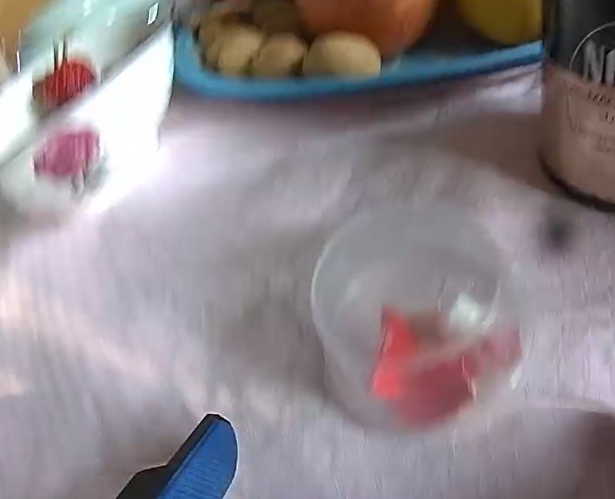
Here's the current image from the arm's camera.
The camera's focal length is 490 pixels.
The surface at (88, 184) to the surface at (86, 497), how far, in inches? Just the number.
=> 5.5
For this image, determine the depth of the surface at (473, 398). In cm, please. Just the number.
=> 10.8
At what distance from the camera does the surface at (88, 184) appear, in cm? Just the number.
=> 21.6
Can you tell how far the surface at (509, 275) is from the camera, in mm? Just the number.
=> 132
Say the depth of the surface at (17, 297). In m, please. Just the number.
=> 0.210
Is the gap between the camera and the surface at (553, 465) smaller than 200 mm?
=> yes
